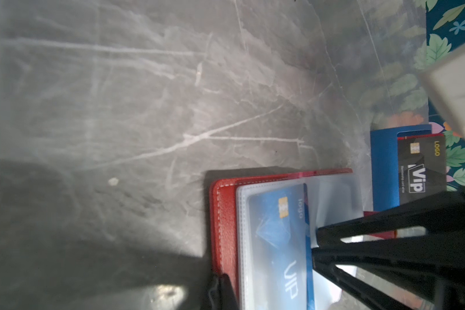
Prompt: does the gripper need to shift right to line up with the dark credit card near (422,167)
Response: Yes

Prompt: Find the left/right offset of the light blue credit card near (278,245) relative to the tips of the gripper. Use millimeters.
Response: 30mm right

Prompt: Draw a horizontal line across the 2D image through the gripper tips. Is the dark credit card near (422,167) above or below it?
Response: Above

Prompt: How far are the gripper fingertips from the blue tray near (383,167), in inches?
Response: Around 9.2in

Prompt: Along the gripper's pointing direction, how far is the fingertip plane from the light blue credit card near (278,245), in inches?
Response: Around 0.6in

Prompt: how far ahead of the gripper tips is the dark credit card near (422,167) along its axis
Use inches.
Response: Around 5.3in

